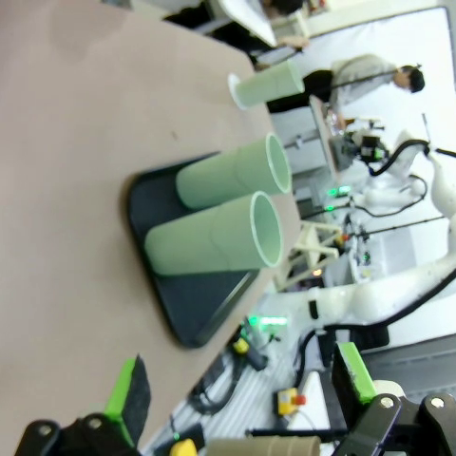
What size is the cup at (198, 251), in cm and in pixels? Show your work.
True size ≈ 17.1 cm
Opposite edges: (152, 267), (280, 224)
Size in the image = √((280 − 152)² + (267 − 224)²) = 135 px
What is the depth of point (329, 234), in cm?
225.3
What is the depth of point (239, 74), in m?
0.89
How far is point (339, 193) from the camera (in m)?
2.71
